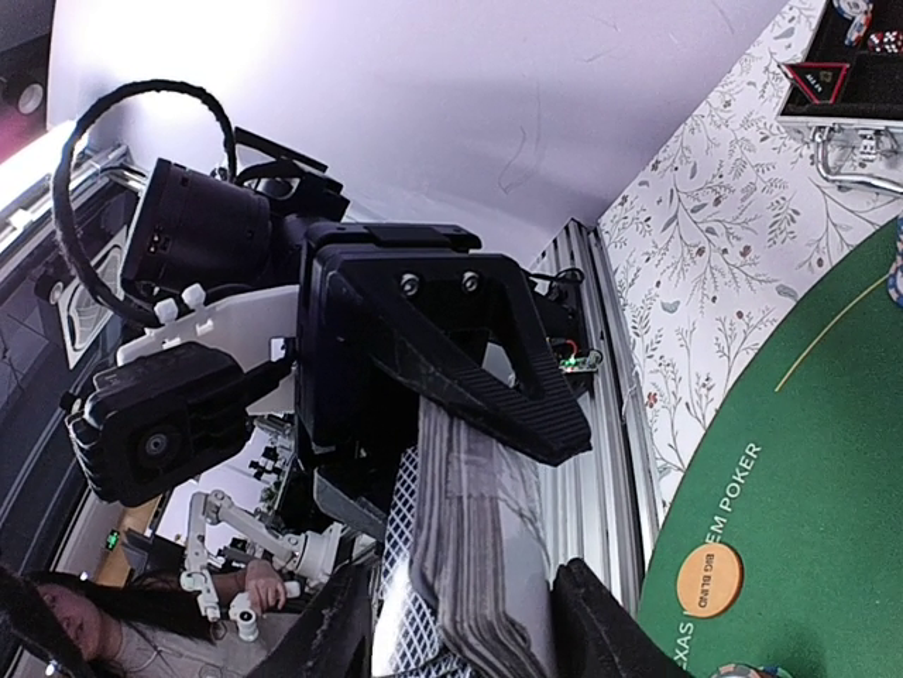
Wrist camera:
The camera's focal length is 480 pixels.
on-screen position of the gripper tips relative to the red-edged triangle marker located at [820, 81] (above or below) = Below.
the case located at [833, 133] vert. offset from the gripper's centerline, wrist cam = Up by 114 millimeters.
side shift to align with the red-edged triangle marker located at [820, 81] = Right by 304 millimeters.
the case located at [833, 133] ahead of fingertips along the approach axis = 233 millimeters.
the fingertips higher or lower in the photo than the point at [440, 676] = Higher.
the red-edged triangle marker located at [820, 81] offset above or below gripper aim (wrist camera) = Up by 160 millimeters.
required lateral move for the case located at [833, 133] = Right.
